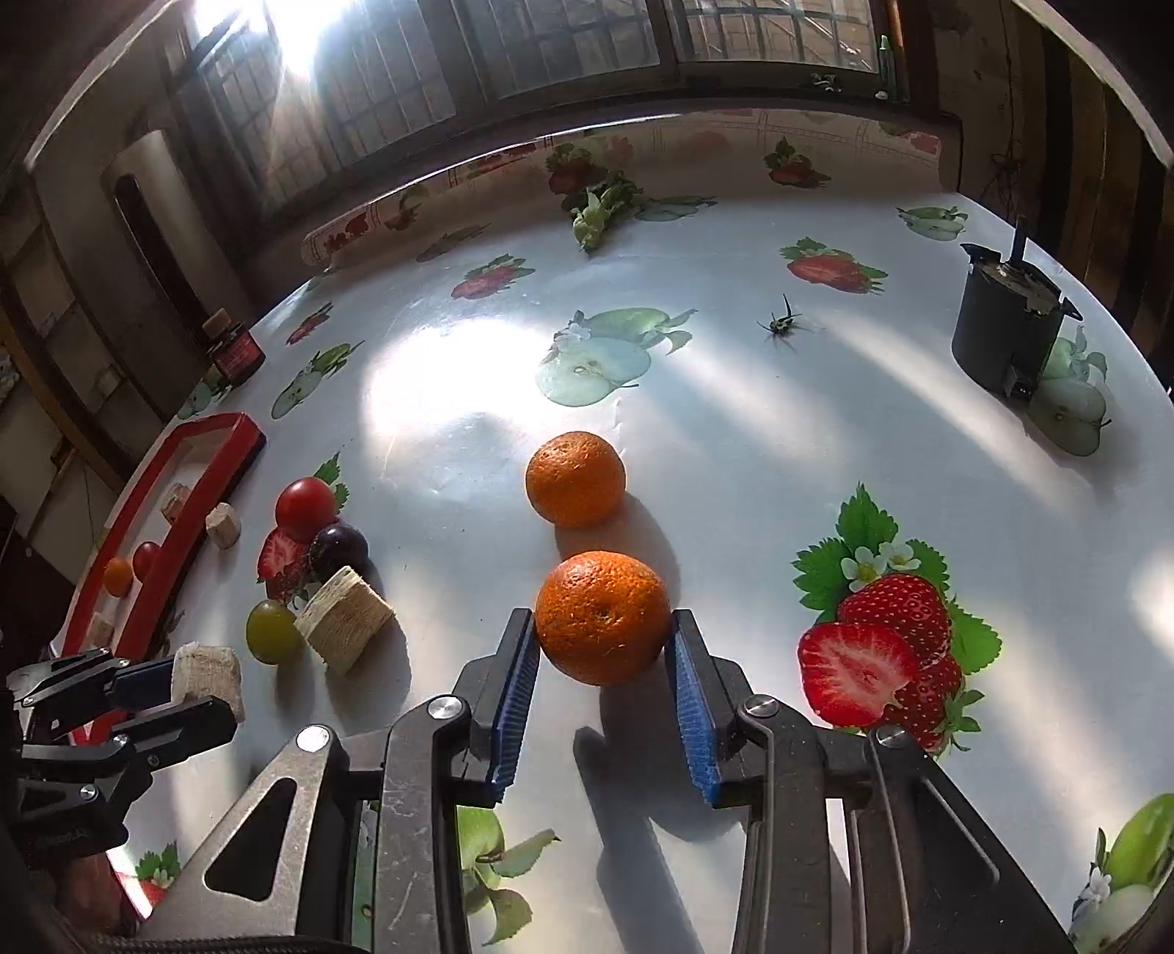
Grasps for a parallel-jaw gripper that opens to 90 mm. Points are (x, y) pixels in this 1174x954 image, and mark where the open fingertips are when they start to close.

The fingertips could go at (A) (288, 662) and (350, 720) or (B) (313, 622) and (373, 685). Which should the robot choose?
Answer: B

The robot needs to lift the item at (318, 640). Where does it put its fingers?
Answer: [[319, 670], [395, 582]]

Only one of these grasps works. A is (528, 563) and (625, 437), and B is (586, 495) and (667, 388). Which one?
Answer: A

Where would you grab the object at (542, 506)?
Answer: [[508, 526], [654, 467]]

